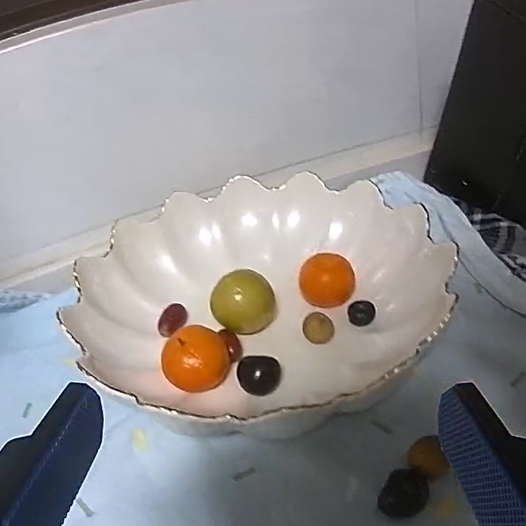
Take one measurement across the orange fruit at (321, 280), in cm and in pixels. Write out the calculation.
Real size ~ 4.3 cm
Opposite edges: (299, 280), (355, 280)
Size in the image = 355 - 299 = 56 px
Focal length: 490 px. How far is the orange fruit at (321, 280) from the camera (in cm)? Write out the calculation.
Distance from the camera = focal length * real size / size in the image = 490 * 4.3 / 56 = 37.6 cm
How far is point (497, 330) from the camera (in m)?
0.333
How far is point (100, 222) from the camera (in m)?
0.439
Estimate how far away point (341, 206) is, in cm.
42.8
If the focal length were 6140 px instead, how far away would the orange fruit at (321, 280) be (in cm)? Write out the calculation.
Distance from the camera = focal length * real size / size in the image = 6140 * 4.3 / 56 = 471.5 cm
